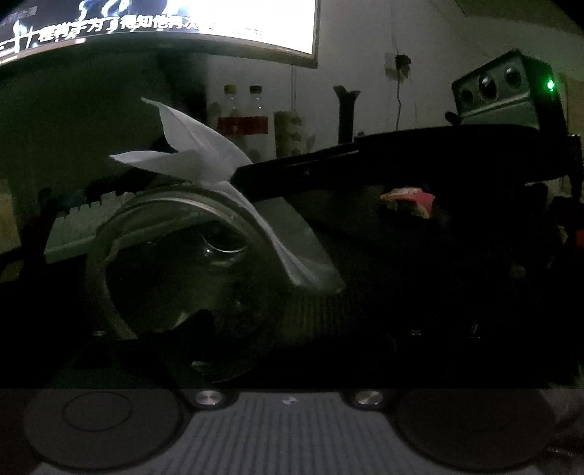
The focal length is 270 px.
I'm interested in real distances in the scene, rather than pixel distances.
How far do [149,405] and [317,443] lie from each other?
40mm

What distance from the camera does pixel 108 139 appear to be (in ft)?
1.402

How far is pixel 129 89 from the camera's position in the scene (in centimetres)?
41.1

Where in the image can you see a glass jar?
(175, 263)

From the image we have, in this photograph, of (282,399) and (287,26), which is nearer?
(282,399)

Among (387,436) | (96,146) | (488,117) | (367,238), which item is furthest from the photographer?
(96,146)

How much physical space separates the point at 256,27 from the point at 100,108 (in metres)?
0.339

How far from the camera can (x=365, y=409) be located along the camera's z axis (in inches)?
2.26

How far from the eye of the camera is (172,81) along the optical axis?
0.464 m

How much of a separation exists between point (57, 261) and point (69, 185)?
290 mm

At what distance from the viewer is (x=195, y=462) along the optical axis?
1.61 inches

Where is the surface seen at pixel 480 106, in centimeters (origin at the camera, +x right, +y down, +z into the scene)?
(12.1, -10.3, 13.0)

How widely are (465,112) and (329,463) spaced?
21.8cm

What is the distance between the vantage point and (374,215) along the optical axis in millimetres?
409

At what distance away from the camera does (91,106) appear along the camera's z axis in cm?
37.2

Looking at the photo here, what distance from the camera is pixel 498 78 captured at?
0.104 m

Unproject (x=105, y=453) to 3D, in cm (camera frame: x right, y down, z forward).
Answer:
(-3.8, 3.8, 3.6)
